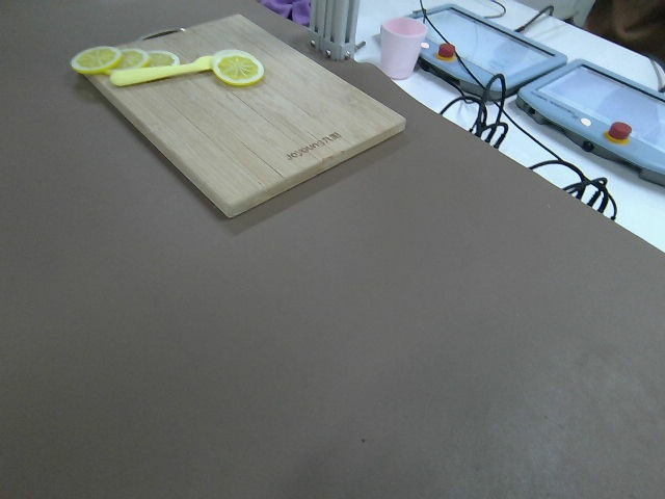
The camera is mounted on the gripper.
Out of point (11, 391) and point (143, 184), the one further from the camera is point (143, 184).
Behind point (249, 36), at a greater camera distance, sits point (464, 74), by 6.4 inches.
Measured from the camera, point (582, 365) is 14.4 inches away.
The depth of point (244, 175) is 17.9 inches.
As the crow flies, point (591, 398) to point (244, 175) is 13.4 inches.
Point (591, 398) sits 13.7 inches from the camera.
